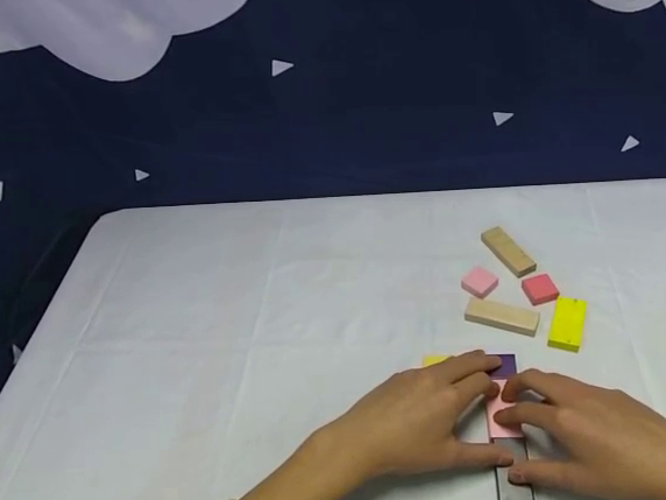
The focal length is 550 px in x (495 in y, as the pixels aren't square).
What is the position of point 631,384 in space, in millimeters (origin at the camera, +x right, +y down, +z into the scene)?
(283, 142, 493)

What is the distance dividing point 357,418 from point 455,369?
0.329 ft

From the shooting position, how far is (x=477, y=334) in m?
0.56

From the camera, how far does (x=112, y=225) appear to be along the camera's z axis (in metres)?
0.79

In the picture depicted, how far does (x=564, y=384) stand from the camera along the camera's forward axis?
1.431 feet

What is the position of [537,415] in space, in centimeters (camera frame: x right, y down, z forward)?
(16.5, 14.7, 42.7)

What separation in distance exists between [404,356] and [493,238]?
0.637 feet

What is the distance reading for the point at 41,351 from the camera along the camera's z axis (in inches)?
25.83

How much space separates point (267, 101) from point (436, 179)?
24.8cm

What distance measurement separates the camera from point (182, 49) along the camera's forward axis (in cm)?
58.5

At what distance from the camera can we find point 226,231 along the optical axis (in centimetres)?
75.5

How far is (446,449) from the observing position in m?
0.44

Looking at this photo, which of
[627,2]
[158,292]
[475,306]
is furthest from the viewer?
[158,292]

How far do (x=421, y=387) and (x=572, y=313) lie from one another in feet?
0.68

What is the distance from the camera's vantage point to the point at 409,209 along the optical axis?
718 mm

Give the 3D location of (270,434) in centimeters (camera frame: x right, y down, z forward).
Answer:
(-5.8, 19.5, 53.8)

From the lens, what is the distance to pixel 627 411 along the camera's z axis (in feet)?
1.30

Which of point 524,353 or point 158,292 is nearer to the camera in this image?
point 524,353

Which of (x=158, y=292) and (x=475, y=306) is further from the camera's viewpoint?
(x=158, y=292)

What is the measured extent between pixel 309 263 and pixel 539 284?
0.27 meters

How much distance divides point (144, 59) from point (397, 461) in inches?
19.73

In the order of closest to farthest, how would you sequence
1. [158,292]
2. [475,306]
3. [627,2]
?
[627,2] → [475,306] → [158,292]
